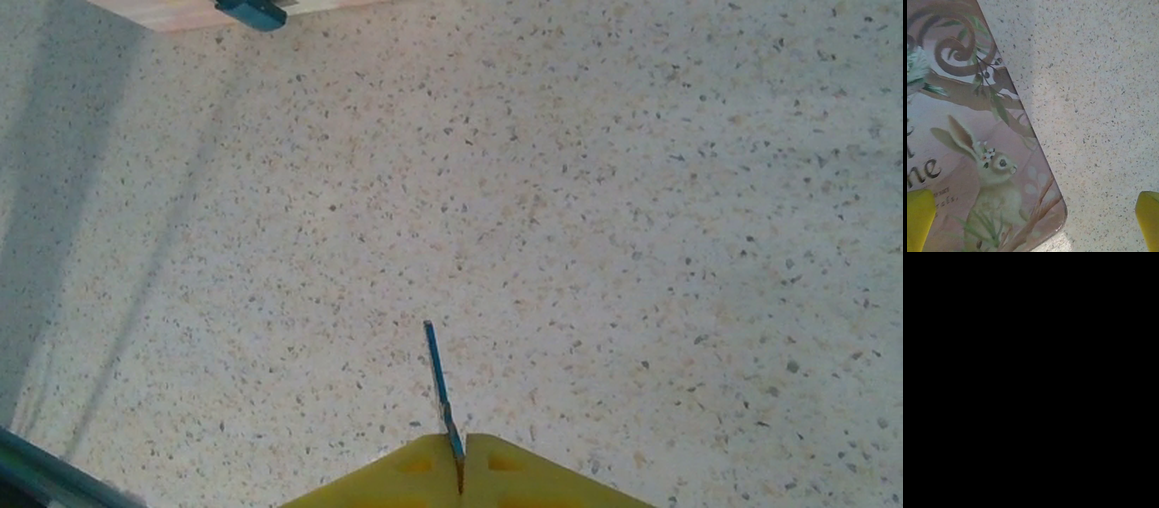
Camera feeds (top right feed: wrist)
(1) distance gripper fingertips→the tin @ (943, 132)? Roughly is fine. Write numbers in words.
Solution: Three inches.
